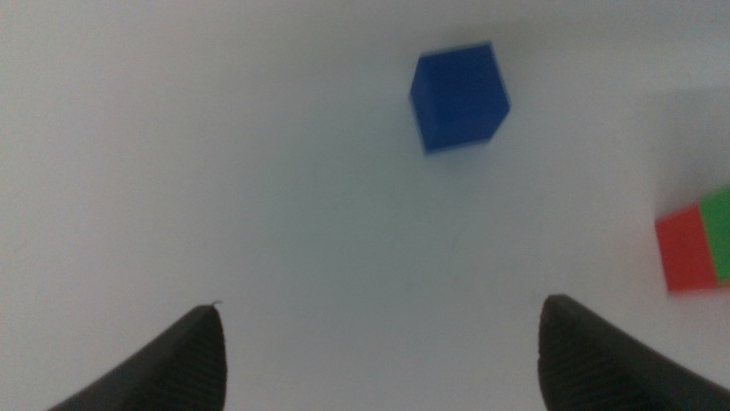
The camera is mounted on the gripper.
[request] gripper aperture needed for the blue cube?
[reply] about 64 millimeters
